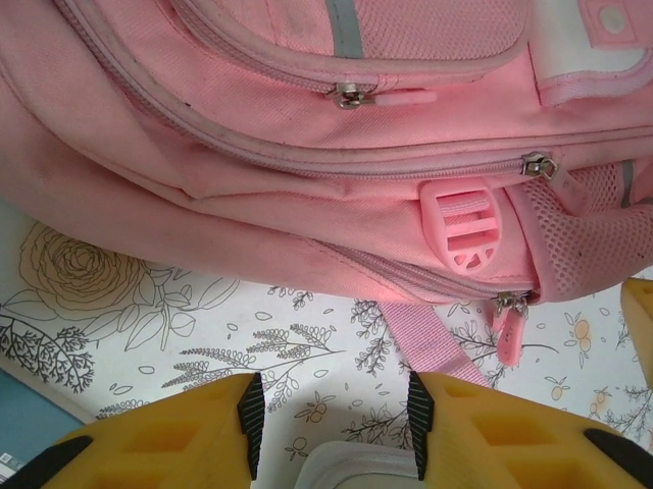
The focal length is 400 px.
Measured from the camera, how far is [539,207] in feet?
0.58

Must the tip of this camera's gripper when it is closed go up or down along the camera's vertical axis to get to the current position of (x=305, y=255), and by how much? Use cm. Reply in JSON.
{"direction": "up", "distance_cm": 3.1}

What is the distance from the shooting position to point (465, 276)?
169 mm

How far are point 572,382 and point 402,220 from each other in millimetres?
170

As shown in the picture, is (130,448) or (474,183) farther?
(474,183)

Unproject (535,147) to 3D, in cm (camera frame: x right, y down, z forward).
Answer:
(8.8, -4.2, 17.0)

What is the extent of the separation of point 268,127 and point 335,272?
0.06 m

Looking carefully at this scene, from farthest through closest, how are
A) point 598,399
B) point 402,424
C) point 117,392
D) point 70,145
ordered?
point 598,399, point 402,424, point 117,392, point 70,145

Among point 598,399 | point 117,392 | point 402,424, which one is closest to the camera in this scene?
point 117,392

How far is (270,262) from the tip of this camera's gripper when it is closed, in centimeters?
6.2

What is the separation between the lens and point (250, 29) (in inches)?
4.36

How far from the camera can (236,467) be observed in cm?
7.1

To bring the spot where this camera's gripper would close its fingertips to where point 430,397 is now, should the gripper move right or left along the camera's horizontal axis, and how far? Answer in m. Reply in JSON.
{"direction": "right", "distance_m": 0.017}

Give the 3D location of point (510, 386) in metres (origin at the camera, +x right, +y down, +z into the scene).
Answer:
(0.099, 0.078, 0.217)

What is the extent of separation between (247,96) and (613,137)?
0.578 ft

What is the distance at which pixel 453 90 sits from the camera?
156 mm

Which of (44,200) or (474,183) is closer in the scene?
(44,200)

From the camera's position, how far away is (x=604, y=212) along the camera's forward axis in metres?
0.19

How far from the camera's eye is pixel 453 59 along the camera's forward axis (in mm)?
140

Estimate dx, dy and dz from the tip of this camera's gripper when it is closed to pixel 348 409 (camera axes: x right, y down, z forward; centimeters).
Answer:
(0.6, 4.0, 8.5)

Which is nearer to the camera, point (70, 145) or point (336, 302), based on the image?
point (70, 145)

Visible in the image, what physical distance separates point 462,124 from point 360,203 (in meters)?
0.05

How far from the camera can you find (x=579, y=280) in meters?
0.18

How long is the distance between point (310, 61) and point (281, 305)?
9.6cm

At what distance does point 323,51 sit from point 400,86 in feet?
0.10

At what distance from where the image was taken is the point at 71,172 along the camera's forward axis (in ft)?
0.35

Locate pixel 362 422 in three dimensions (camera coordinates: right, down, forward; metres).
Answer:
(0.015, 0.081, 0.181)
